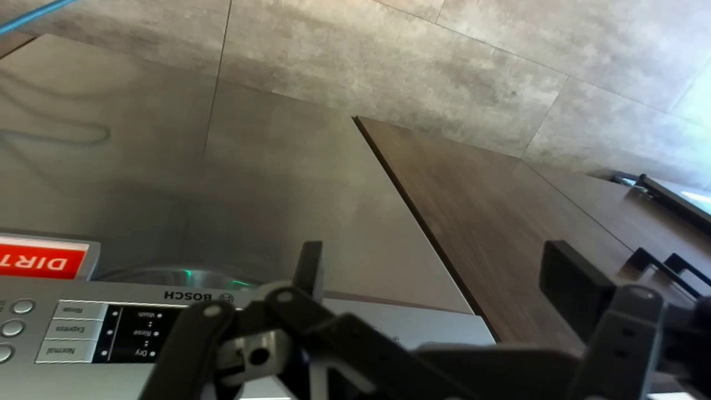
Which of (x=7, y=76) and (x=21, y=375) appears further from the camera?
(x=7, y=76)

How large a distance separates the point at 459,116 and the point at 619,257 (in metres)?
0.54

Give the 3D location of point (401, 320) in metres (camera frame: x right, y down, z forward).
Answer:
(0.042, 0.113, 0.390)

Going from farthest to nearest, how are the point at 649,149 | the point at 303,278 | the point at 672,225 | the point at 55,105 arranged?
the point at 649,149
the point at 672,225
the point at 55,105
the point at 303,278

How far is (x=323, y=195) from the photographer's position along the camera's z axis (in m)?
0.56

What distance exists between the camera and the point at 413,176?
0.74 metres

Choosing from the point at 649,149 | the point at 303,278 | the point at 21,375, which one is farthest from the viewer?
the point at 649,149

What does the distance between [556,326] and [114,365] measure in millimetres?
456

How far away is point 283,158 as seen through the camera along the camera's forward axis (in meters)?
0.62

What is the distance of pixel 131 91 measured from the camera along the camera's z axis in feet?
2.09

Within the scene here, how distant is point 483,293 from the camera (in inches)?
19.62

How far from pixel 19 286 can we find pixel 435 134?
3.274ft

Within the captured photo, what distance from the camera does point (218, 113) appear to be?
2.249 feet

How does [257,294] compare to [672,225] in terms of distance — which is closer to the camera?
[257,294]

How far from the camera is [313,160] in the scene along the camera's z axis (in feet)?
2.12

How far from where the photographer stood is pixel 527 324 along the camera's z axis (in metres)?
0.47

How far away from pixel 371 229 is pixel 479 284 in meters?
0.15

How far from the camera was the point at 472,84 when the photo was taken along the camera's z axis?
3.541 ft

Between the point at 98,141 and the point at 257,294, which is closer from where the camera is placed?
the point at 257,294

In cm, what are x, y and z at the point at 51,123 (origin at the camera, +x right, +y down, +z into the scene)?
(-36.4, -9.5, 48.6)

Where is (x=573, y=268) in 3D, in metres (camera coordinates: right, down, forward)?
(0.073, 0.022, 0.138)

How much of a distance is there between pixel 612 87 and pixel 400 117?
2.107 feet

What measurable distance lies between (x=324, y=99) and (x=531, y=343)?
74.9 centimetres
